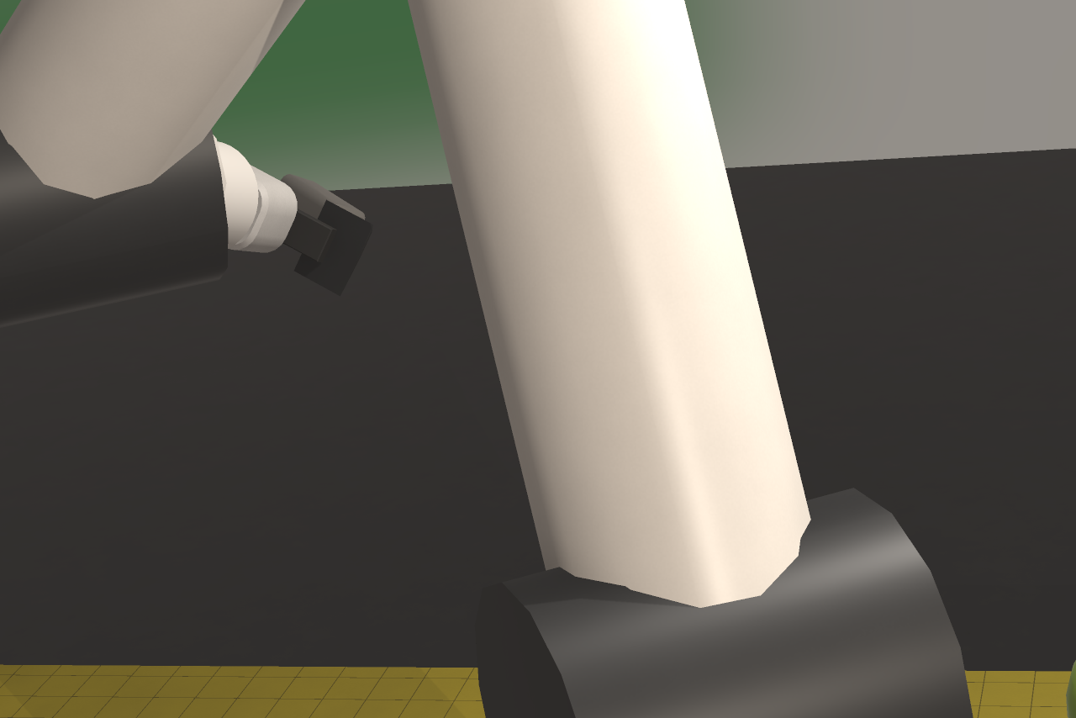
> Which one's further back, the surface at (1027, 446) or the surface at (704, 437)?
The surface at (1027, 446)
> What's the z-distance of the surface at (792, 411) from the camera (cm)? Roughly is fine. Write numbers in words.
Three hundred ninety-five centimetres
> How much distance lies between the surface at (792, 411) and the surface at (1050, 661), point to point (cm)? Roughly is fine. Write numbers in words.
One hundred five centimetres
> depth from camera for the surface at (747, 193)
Use cm. Roughly is fine. Write numbers in words.
Five hundred thirty-four centimetres
